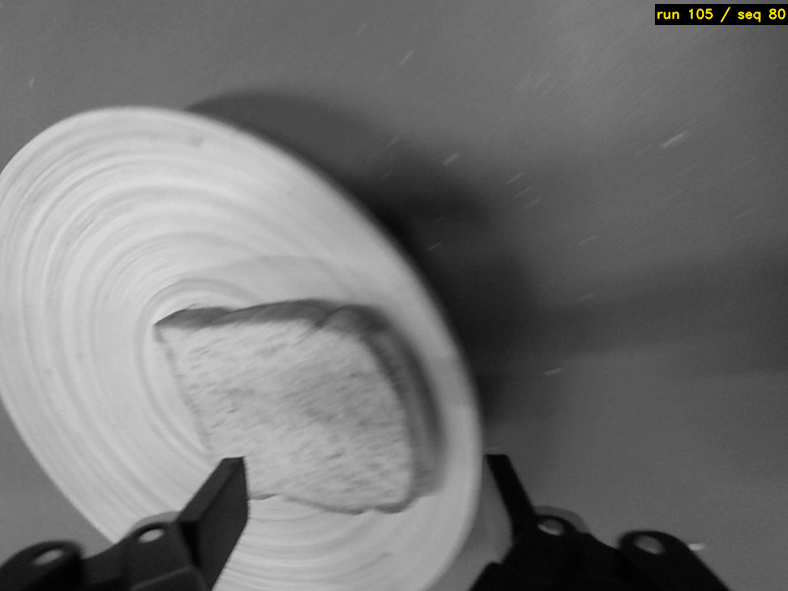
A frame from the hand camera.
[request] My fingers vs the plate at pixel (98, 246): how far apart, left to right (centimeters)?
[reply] 15.0 centimeters to the left.
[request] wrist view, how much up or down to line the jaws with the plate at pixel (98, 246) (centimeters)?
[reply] 7.6 centimeters up.
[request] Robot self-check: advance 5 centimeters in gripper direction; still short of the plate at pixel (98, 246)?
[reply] Yes.
